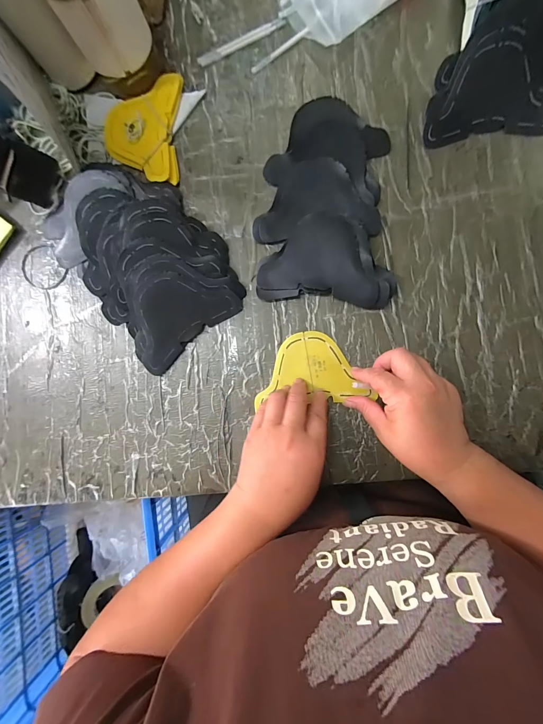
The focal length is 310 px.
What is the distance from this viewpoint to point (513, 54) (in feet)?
1.04

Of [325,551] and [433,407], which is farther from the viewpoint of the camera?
[433,407]

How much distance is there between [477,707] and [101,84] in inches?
25.61

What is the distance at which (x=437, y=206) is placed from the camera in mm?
346

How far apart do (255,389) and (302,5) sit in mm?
447

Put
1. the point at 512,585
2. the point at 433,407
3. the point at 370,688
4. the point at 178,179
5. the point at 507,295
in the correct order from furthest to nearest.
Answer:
the point at 178,179 → the point at 507,295 → the point at 433,407 → the point at 512,585 → the point at 370,688

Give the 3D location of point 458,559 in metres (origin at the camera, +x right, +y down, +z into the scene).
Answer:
(0.130, 0.138, 0.215)

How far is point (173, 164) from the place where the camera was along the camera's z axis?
1.232 feet

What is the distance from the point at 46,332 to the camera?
15.30 inches

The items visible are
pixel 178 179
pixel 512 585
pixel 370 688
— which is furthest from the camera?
pixel 178 179

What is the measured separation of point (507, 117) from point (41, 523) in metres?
1.12

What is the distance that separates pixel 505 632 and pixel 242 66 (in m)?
0.58

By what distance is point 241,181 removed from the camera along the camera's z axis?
1.222ft

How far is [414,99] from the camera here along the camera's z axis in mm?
354

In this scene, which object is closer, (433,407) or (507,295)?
(433,407)

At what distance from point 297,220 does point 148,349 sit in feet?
0.76

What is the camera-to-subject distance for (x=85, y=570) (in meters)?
0.75

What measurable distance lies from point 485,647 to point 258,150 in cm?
48.0

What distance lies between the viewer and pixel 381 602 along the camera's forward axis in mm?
203

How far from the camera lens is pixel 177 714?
0.585 feet

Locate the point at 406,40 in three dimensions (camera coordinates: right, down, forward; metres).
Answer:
(0.156, -0.373, 0.358)

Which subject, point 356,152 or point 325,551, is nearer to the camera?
point 325,551

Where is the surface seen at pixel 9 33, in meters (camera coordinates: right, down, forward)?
(-0.279, -0.350, 0.328)
